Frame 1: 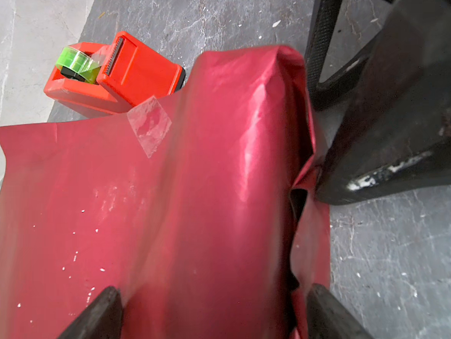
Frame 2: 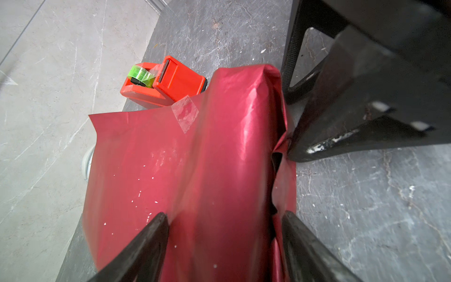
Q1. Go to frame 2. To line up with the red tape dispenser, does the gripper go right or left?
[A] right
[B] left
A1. B

